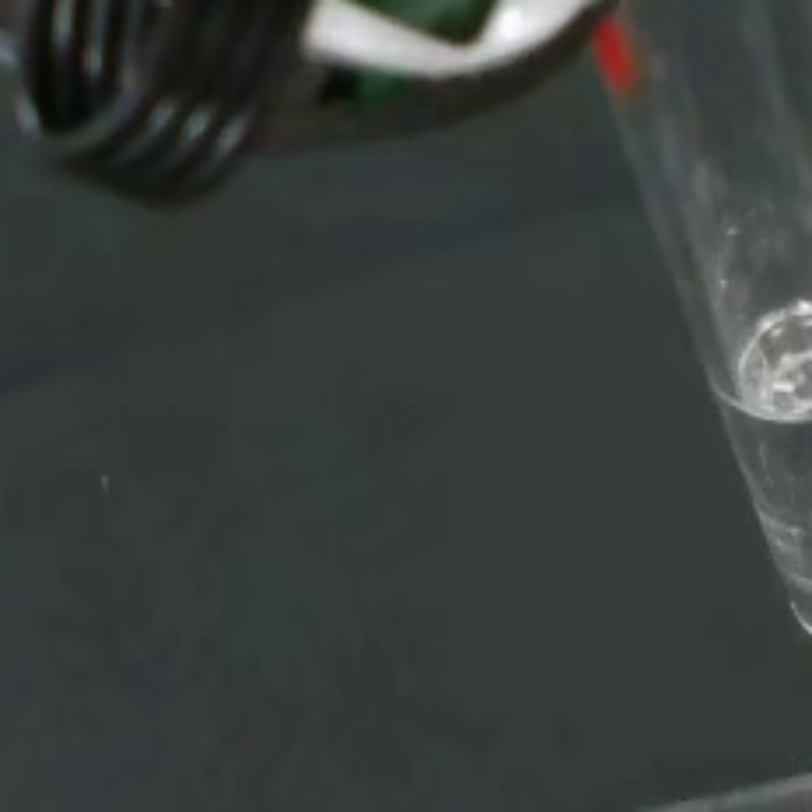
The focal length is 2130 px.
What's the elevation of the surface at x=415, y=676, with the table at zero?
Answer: It's 0.0 cm up.
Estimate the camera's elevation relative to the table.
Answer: The camera is at 31.7 cm.
